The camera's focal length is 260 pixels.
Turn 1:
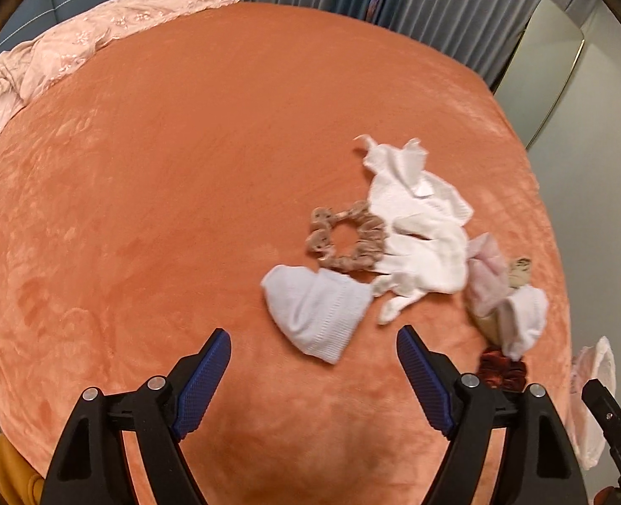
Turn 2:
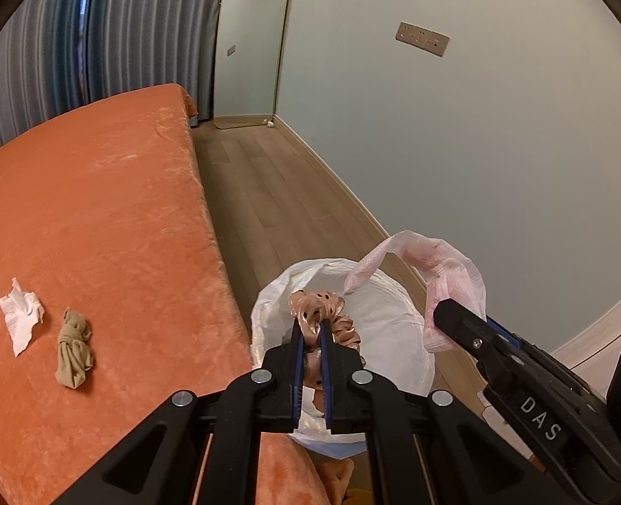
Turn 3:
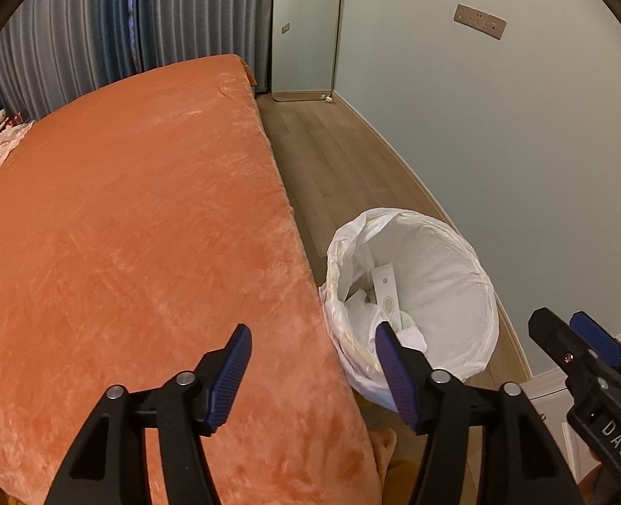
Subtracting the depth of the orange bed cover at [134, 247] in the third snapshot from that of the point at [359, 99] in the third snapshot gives 46.5 inches.
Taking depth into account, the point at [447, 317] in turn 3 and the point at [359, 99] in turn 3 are 63.0 inches apart.
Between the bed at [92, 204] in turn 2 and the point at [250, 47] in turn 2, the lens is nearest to the bed at [92, 204] in turn 2.
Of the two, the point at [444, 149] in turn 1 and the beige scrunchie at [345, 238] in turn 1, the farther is the point at [444, 149] in turn 1.
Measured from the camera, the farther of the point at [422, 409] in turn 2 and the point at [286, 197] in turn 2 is the point at [286, 197] in turn 2.
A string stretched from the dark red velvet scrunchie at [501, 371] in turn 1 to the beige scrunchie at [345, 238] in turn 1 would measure 8.0 inches.
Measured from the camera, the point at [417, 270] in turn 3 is 17.1 inches away.
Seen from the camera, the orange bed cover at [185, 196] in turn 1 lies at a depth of 9.2 inches.
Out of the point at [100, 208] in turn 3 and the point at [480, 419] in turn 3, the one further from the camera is the point at [100, 208] in turn 3.
